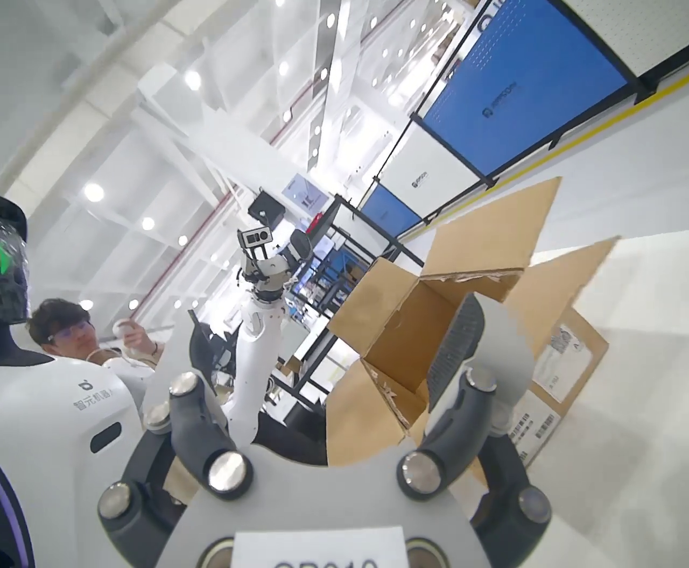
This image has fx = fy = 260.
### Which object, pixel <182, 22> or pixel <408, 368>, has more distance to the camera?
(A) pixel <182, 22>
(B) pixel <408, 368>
(A)

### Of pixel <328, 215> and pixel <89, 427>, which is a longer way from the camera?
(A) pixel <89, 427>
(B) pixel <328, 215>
(B)

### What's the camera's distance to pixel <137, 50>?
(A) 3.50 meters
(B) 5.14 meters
(A)

